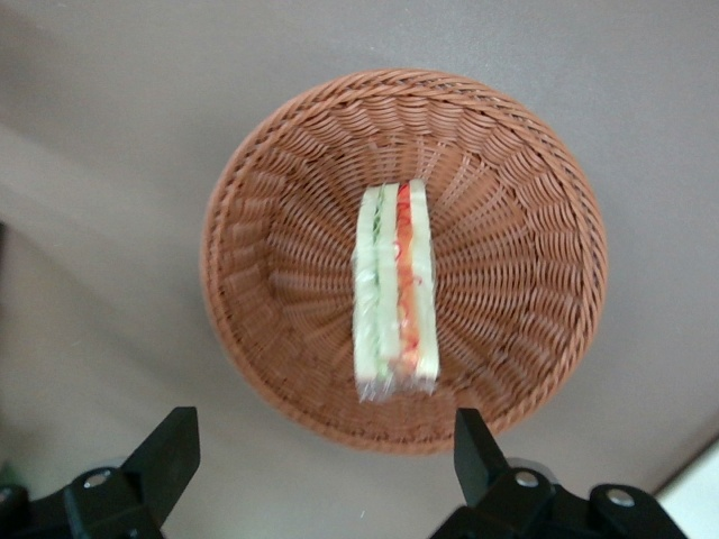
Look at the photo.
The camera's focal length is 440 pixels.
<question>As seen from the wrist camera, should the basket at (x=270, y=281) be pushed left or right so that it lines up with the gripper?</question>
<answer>right</answer>
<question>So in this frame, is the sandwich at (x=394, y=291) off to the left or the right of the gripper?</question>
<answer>right</answer>
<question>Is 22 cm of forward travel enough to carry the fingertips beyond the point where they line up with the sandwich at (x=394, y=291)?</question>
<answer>yes</answer>
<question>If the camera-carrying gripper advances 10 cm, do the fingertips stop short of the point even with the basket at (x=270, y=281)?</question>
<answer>yes</answer>
